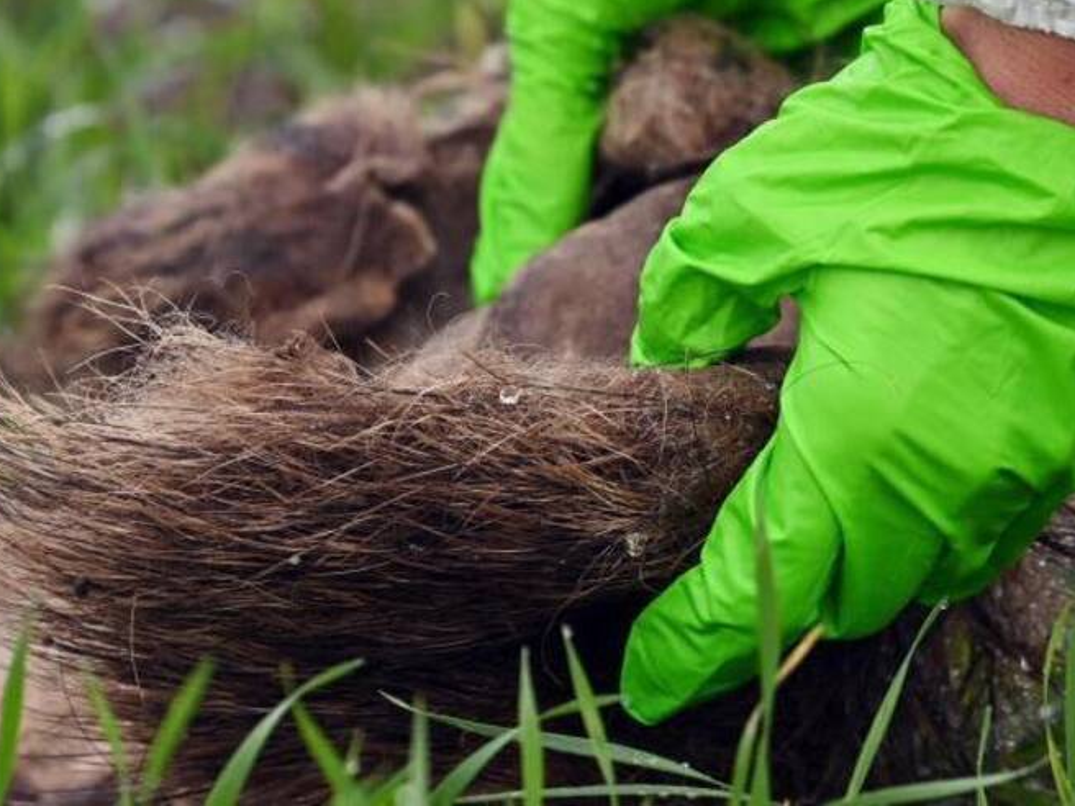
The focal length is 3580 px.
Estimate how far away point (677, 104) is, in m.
1.119
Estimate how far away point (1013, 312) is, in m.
0.898
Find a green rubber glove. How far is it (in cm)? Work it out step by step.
Pixel: (903, 344)
Endpoints: (662, 718), (1036, 118)
Apparent size = √((1036 − 662)² + (718 − 118)²) = 707 px
Actual size ≈ 18.0 cm
Distance from the camera = focal length × actual size ÷ apparent size = 3580 × 18.0 ÷ 707 = 91.1 cm
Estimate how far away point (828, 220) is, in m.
0.917
